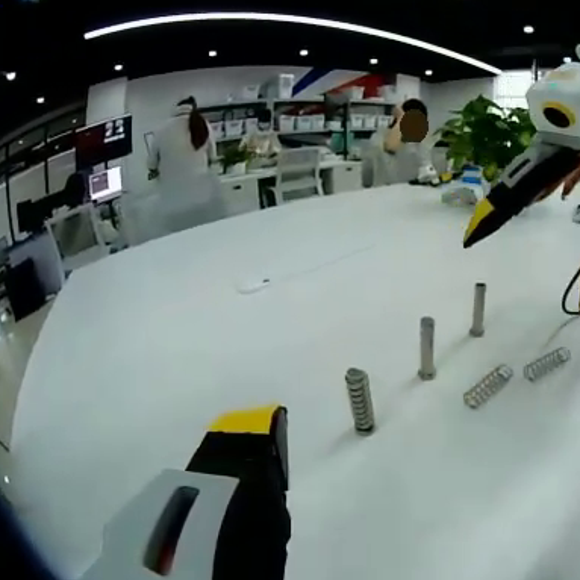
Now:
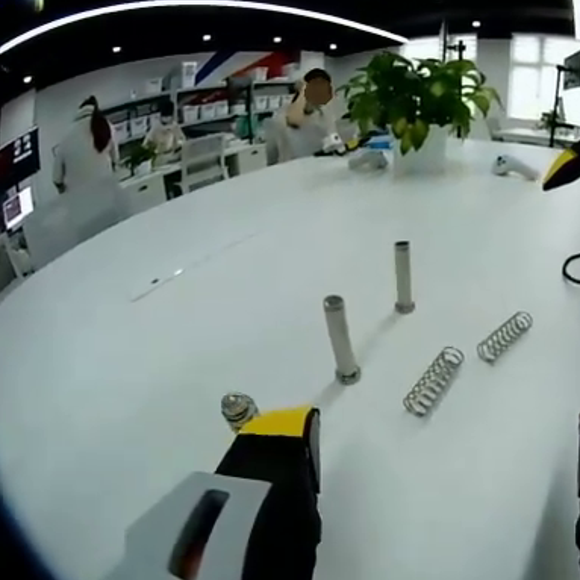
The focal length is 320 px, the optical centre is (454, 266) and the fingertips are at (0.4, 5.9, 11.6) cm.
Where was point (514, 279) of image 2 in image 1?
[565, 319]
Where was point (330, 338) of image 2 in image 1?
[421, 347]
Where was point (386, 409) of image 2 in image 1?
[450, 405]
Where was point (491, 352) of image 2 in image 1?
[534, 373]
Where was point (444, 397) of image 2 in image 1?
[494, 402]
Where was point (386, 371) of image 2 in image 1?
[454, 376]
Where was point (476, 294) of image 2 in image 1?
[534, 328]
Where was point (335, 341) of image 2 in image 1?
[423, 349]
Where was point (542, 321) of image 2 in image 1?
[578, 355]
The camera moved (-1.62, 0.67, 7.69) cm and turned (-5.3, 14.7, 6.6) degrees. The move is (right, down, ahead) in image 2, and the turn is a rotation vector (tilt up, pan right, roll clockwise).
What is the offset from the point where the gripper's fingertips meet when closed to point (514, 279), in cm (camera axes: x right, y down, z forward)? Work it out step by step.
In image 1: (565, 319)
Lens distortion: too large to triangulate
Depth ~ 31.2 cm
Right of the camera = (x - centre x) * depth / focal length = (514 - 454) * 31.2 / 320 = 5.8 cm
Down from the camera = (y - centre y) * depth / focal length = (279 - 266) * 31.2 / 320 = 1.3 cm
Offset = (right, down, depth) - fingertips = (5.8, 1.3, 31.2) - (0.4, 5.9, 11.6) = (5.4, -4.6, 19.6) cm
Between the fingers? no
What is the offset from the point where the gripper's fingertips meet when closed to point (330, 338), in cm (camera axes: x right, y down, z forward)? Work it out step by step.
In image 1: (421, 347)
Lens distortion: too large to triangulate
Depth ~ 17.0 cm
Right of the camera ~ -7.1 cm
Down from the camera ~ 4.1 cm
Offset = (right, down, depth) - fingertips = (-7.1, 4.1, 17.0) - (0.4, 5.9, 11.6) = (-7.5, -1.8, 5.4) cm
Between the fingers? no
